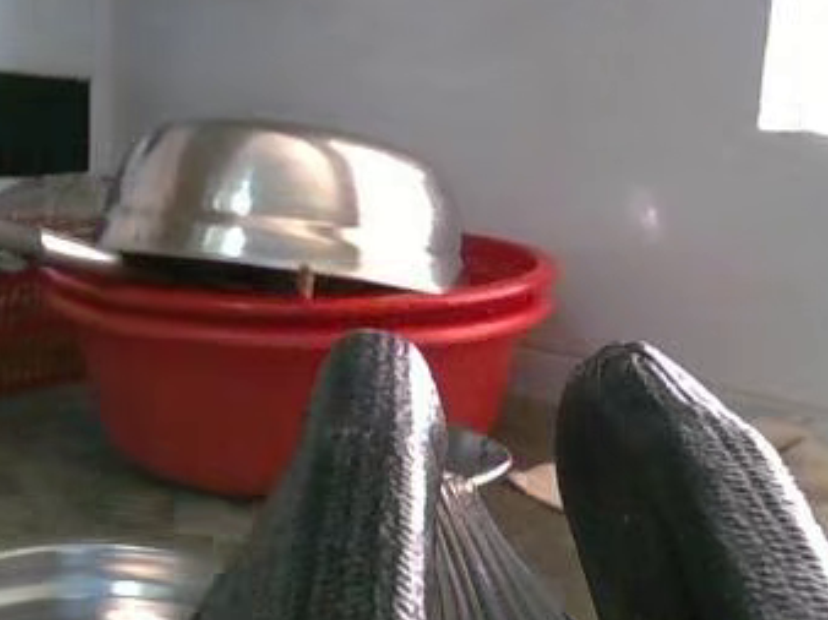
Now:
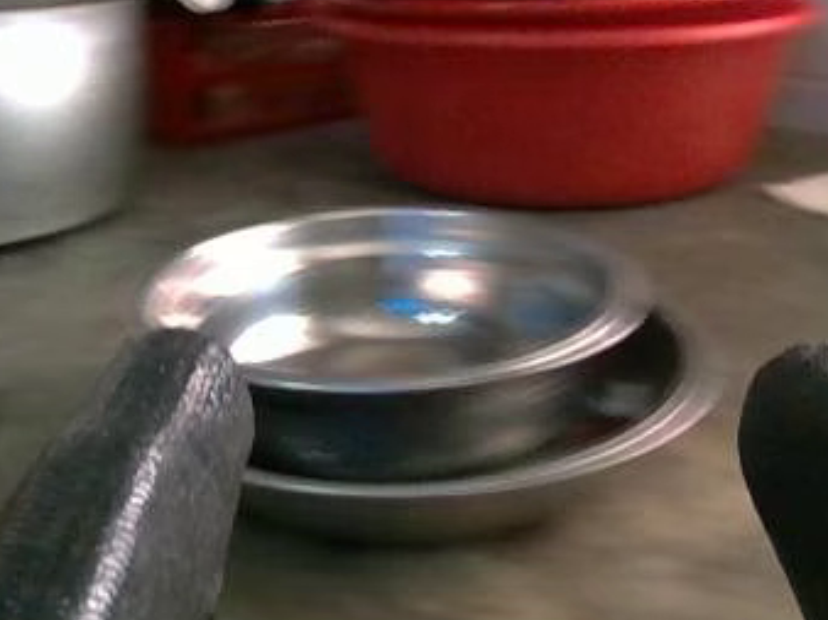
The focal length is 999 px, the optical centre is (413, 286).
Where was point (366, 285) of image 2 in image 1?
out of view
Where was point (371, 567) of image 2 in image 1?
out of view
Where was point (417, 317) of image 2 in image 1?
out of view
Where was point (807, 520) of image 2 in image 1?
on the gripper
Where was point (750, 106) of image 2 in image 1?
[484, 398]
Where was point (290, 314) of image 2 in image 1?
out of view
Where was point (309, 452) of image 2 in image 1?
out of view
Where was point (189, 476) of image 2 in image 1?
on the gripper
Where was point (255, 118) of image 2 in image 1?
out of view
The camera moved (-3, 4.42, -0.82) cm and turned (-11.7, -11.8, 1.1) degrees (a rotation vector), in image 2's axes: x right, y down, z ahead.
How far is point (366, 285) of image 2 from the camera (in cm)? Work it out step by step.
Match in image 1: out of view, so can't triangulate
Estimated depth ≈ 33.6 cm
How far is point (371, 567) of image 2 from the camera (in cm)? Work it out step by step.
Match in image 1: out of view, so can't triangulate
Estimated depth ≈ 24.0 cm
